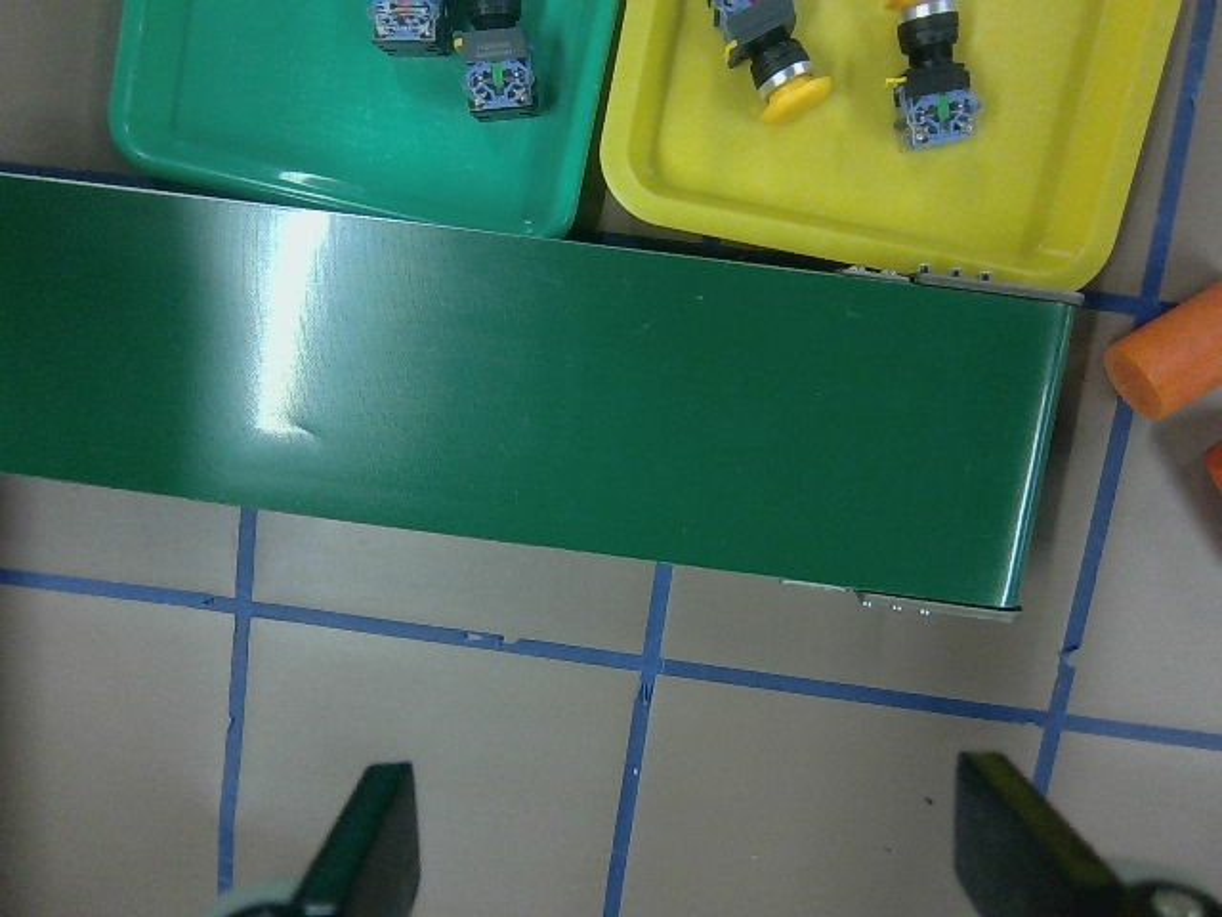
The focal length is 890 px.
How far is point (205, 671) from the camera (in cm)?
53.9
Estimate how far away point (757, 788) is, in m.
0.530
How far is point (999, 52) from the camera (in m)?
0.459
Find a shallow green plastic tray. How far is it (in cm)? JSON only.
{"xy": [243, 96], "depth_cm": 48.2}
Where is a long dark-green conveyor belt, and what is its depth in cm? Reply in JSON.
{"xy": [795, 425], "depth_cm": 42.4}
